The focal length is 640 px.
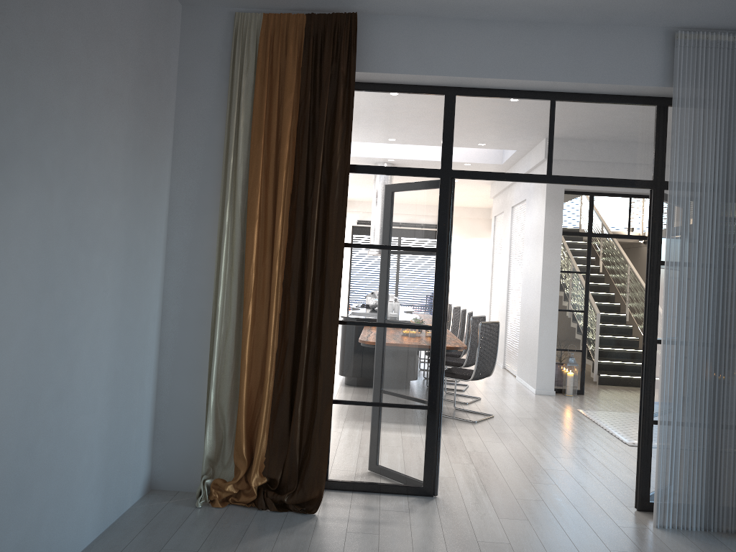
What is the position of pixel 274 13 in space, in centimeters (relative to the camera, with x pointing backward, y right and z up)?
(-406, -60, 157)

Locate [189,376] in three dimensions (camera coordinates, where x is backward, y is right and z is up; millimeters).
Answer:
(-4014, -1125, -741)

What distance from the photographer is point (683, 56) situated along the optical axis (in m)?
3.95

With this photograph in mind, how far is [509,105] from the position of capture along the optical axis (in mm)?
4224

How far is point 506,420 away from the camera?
6595 mm

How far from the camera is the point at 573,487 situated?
14.9 feet

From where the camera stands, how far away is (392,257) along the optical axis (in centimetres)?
422

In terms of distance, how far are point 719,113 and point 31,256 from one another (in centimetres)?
386

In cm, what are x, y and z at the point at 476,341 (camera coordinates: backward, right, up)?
(-756, 129, -98)

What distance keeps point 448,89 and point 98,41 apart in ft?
7.16

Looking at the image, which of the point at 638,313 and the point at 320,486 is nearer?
the point at 320,486

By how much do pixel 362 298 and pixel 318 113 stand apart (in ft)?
4.01

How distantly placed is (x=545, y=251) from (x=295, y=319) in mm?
5258

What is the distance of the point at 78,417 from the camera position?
3.00 meters

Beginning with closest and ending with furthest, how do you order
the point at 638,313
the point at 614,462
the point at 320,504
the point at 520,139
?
the point at 320,504 < the point at 520,139 < the point at 614,462 < the point at 638,313

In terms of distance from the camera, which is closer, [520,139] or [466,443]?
[520,139]

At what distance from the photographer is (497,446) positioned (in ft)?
18.2

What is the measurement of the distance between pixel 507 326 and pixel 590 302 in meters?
1.43

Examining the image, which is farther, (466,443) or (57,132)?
(466,443)

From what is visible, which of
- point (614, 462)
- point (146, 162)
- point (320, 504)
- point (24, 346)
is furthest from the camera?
point (614, 462)

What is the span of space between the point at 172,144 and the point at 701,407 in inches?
144

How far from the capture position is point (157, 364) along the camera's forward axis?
4.01m

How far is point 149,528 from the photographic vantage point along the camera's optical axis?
3.41 m
